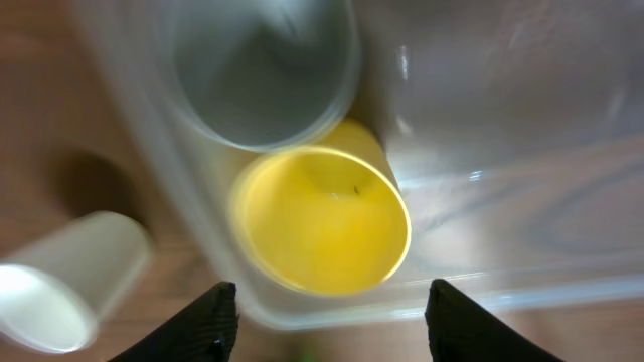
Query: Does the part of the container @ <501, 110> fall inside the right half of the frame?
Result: yes
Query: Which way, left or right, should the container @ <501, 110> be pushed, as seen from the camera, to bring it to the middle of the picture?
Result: left
